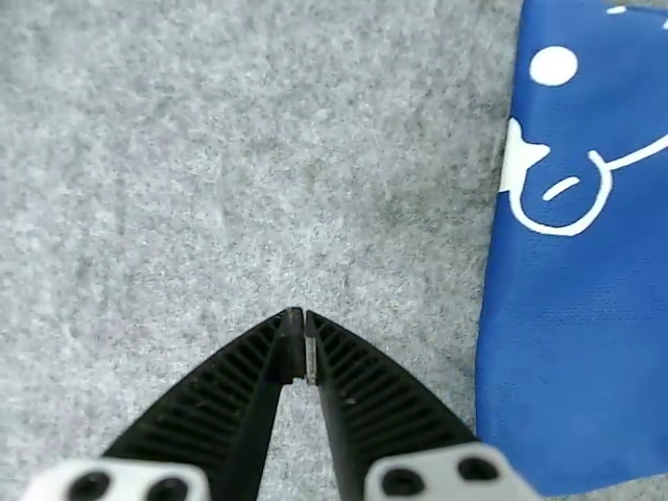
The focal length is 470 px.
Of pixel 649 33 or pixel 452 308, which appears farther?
pixel 452 308

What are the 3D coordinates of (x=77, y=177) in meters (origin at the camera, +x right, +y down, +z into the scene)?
(-0.079, -0.022, 0.156)

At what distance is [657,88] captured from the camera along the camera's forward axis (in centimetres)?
13.8

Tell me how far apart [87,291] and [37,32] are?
8.4 cm

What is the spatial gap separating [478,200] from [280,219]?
0.068 m

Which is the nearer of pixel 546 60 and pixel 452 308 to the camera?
pixel 546 60

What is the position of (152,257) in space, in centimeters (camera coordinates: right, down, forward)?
(-5.8, 0.4, 16.4)

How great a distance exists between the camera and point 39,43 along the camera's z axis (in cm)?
14.5

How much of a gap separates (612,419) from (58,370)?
0.642ft

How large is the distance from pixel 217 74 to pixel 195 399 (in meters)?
0.100

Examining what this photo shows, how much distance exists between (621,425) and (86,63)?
8.31 inches

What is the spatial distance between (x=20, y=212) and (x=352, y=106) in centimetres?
11.5

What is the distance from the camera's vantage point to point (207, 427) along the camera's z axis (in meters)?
0.087

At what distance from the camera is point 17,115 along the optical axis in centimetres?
15.0

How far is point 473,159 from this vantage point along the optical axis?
0.157 m

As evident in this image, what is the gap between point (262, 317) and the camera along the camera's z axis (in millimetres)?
171

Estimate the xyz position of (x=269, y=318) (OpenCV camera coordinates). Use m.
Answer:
(-0.013, 0.019, 0.124)

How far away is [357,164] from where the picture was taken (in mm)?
157

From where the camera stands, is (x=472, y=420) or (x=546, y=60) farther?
(x=472, y=420)

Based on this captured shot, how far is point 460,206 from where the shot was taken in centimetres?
16.1

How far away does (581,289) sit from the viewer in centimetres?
15.3
